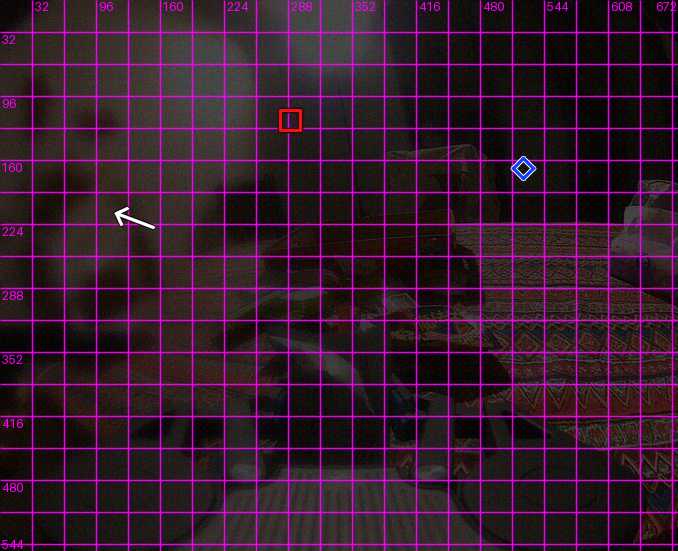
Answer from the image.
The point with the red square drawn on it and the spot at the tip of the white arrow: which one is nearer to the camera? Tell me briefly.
Looks like the spot at the tip of the white arrow.
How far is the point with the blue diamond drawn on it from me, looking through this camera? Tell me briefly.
Maybe 172.4 centimeters.
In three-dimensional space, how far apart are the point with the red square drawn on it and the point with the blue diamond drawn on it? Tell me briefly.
About 153.4 centimeters, straight-line.
